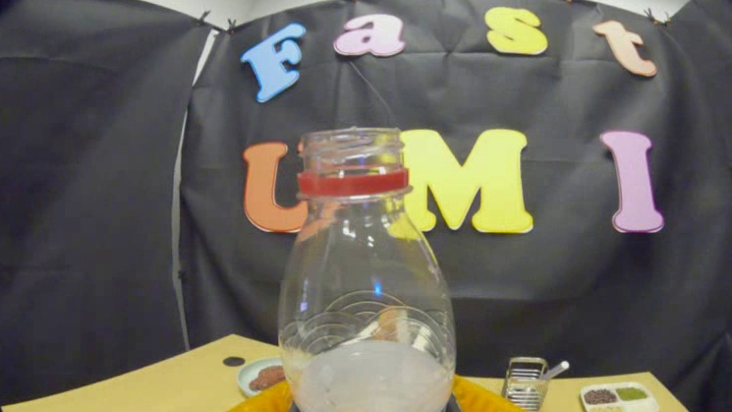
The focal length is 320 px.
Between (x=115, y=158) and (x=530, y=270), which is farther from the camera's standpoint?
(x=115, y=158)

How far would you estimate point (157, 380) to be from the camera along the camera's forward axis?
516 millimetres

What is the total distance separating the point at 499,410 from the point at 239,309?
3.327ft

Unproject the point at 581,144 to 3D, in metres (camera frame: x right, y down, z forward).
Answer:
(0.530, -0.202, 0.665)

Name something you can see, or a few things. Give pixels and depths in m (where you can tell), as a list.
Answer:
- table [128, 403]: 0.389 m
- red ring [353, 182]
- bottle [366, 320]: 0.084 m
- little wire basket [526, 382]
- small plate [260, 376]: 0.561 m

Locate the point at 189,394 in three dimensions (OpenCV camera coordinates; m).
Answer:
(-0.373, 0.424, 0.476)

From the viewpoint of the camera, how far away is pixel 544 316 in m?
0.612

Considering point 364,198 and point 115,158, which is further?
point 115,158

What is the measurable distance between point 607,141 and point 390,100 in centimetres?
60.2

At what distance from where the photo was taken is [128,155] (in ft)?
2.969

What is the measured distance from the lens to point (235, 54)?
121.9 centimetres

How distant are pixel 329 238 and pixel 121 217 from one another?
3.655 feet

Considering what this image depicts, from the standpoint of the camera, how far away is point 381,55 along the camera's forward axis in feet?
3.033

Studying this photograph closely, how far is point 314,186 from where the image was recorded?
92mm

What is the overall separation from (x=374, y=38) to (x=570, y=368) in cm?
123.4

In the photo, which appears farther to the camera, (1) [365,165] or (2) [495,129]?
(2) [495,129]

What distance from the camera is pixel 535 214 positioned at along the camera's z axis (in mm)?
673

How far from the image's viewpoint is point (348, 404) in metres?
0.081
